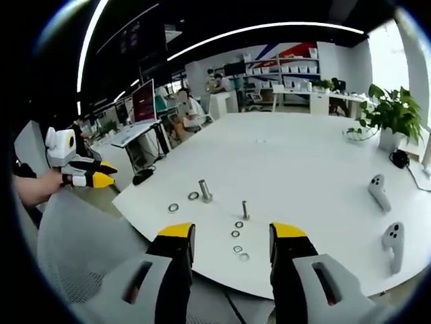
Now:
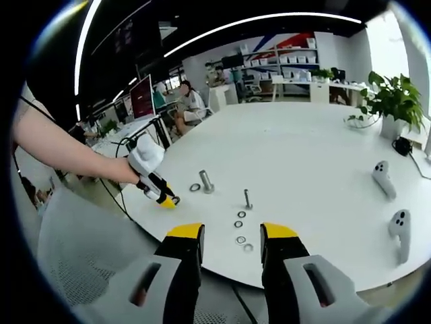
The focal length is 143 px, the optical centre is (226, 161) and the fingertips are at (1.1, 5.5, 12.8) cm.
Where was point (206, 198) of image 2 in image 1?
[204, 206]
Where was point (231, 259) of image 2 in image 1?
[227, 267]
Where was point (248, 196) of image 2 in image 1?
[245, 207]
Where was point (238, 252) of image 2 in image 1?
[234, 261]
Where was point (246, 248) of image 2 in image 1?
[243, 257]
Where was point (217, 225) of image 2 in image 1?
[214, 233]
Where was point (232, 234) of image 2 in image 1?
[229, 243]
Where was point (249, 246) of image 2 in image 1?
[245, 255]
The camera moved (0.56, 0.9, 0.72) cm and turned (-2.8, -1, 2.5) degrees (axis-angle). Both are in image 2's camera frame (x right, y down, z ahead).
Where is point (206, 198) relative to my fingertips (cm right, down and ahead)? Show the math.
Same point in image 1: (204, 206)
Lens distortion: small
Without the rotation = (204, 206) rotated by (2.8, 1, -2.5) degrees = (209, 199)
Shift in x = 209 − 206 = 3 px, too small to triangulate
Depth by eye ≈ 37.9 cm
Right of the camera ≈ -5.6 cm
Down from the camera ≈ 9.9 cm
From the fingertips = (right, down, depth) − fingertips = (-5.6, 9.9, 37.9) − (1.1, 5.5, 12.8) = (-6.7, 4.4, 25.1) cm
Between the fingers? no
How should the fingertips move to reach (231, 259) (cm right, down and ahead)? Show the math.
Same point in image 1: (227, 267)
Lens distortion: too large to triangulate
Depth by eye ≈ 22.6 cm
Right of the camera ≈ 0.8 cm
Down from the camera ≈ 18.6 cm
From the fingertips = (right, down, depth) − fingertips = (0.8, 18.6, 22.6) − (1.1, 5.5, 12.8) = (-0.3, 13.1, 9.8) cm
Between the fingers? no
